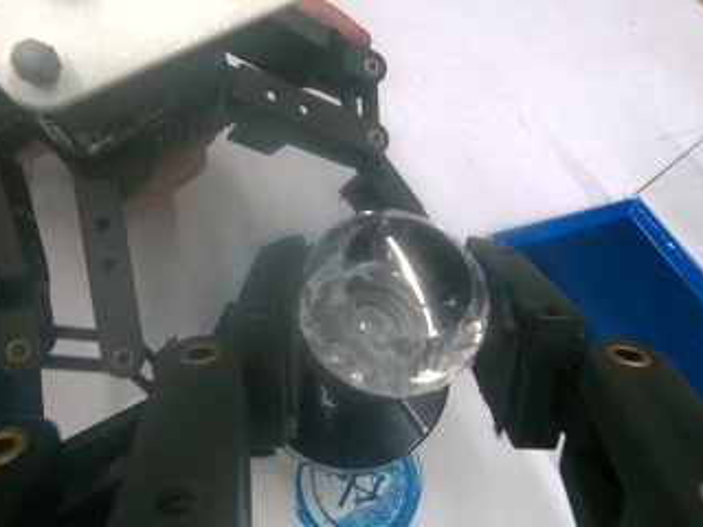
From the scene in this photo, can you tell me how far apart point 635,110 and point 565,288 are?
169mm

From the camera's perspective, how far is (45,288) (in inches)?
4.45

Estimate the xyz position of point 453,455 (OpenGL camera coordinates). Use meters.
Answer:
(0.038, -0.071, -0.176)

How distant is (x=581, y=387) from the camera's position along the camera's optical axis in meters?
0.070

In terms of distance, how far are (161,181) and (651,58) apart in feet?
1.136

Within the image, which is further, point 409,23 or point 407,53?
point 409,23

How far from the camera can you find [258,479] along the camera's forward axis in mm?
164

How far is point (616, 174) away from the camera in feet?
0.879

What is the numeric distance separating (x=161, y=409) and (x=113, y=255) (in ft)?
0.225

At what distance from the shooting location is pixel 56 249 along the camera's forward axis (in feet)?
0.676

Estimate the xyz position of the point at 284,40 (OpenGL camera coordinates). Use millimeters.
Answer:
(-19, 64, -137)

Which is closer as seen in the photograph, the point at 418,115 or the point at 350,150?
the point at 350,150

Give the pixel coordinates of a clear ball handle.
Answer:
(392, 301)

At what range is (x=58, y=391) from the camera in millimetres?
175

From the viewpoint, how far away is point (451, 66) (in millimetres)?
307

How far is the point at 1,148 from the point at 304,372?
8.7 centimetres

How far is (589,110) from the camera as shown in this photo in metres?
0.297

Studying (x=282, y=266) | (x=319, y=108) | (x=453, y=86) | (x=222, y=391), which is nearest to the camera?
(x=222, y=391)
